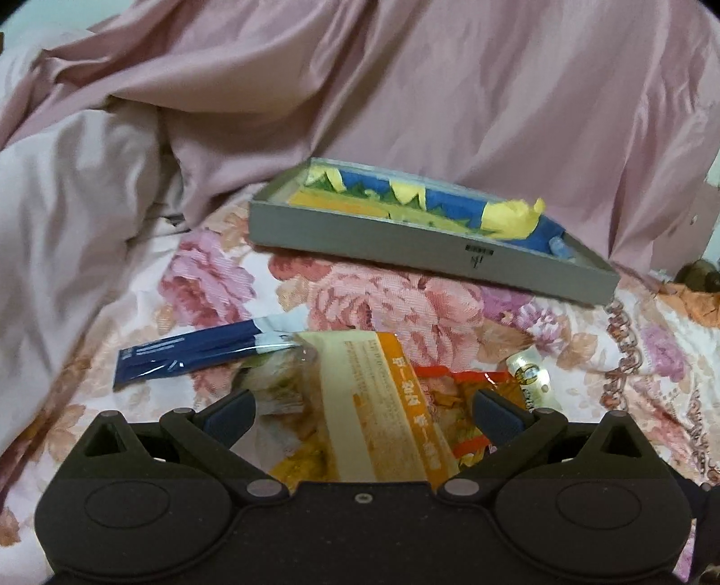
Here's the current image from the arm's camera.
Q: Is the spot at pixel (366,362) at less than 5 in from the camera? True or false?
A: false
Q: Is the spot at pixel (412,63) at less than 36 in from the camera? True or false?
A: true
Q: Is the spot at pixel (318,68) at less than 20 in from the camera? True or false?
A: true
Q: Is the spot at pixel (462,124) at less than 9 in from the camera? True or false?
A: false
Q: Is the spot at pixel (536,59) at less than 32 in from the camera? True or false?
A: true
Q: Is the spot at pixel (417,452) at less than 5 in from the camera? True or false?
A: false
